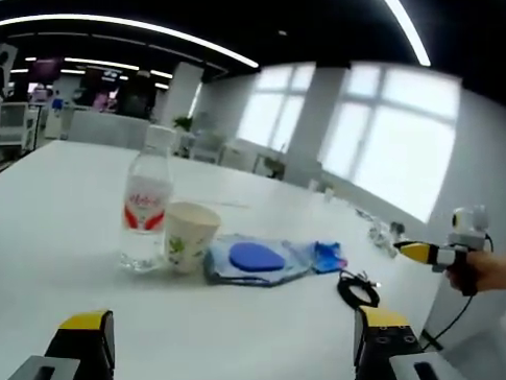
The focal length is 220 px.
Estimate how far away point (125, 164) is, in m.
0.710
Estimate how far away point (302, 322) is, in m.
0.266
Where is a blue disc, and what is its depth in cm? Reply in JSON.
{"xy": [253, 258], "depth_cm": 36.7}
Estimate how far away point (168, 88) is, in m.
4.820
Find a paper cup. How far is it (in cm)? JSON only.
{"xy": [190, 227], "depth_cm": 26.0}
